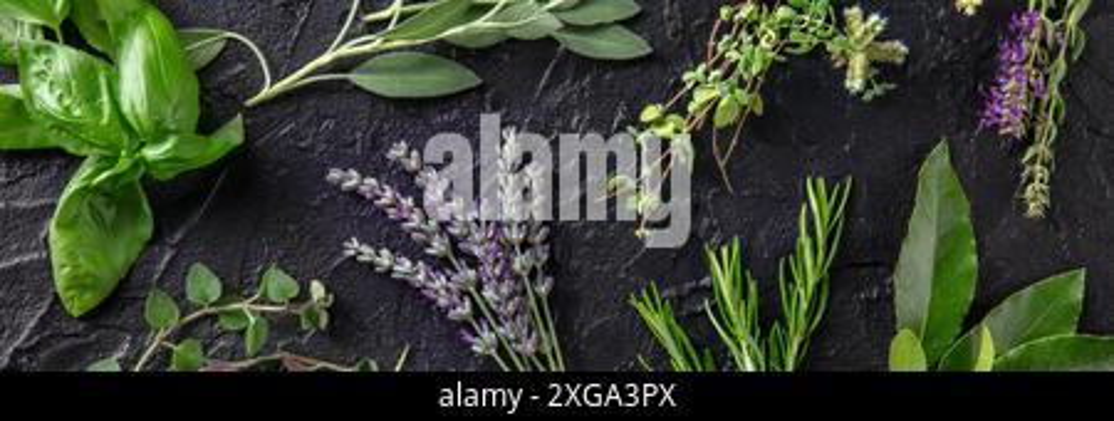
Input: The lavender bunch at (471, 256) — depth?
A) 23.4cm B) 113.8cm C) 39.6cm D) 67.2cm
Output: D
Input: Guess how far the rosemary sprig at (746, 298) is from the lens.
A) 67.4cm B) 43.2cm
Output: A
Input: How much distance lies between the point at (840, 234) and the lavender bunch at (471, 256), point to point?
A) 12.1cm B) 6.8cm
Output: A
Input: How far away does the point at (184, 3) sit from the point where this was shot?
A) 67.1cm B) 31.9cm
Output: A
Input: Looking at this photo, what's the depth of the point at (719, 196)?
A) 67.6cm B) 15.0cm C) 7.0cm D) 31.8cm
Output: A
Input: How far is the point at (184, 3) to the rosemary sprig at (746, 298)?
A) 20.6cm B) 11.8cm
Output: A
